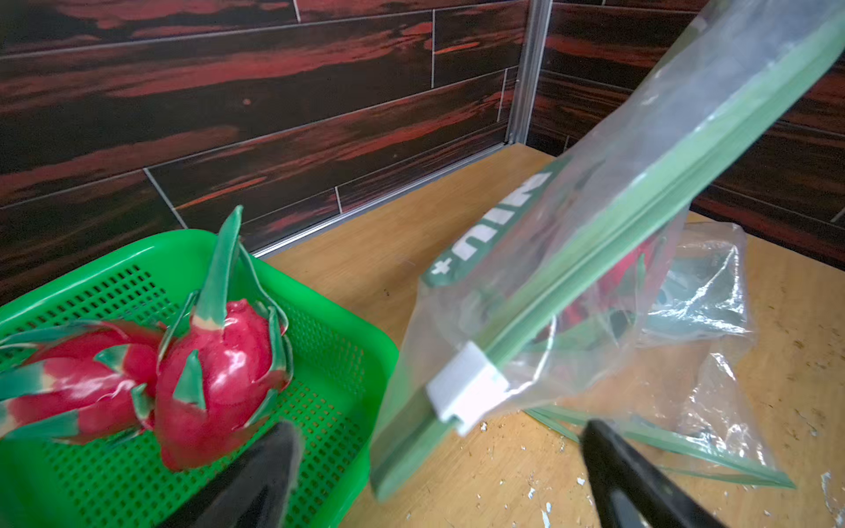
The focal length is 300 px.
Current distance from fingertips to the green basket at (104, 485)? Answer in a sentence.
Distance from the claw tips to the green basket at (104, 485) is estimated at 0.35 m.
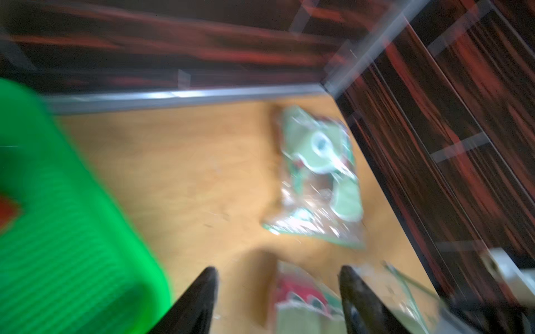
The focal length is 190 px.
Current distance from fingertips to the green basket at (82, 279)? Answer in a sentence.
Distance from the claw tips to the green basket at (82, 279) is estimated at 0.31 m.
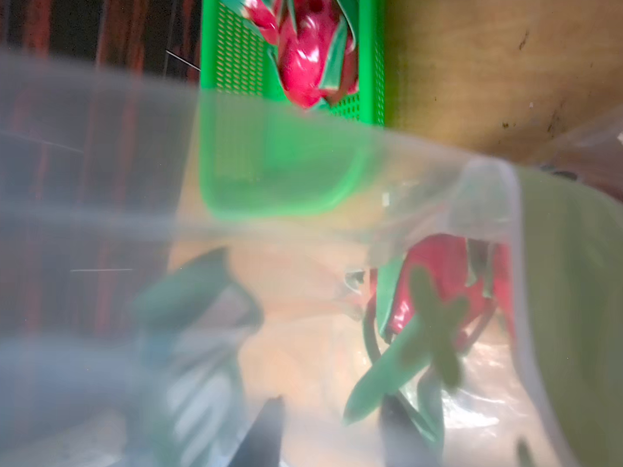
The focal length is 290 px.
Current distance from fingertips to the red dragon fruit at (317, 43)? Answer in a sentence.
Distance from the claw tips to the red dragon fruit at (317, 43) is estimated at 0.30 m.
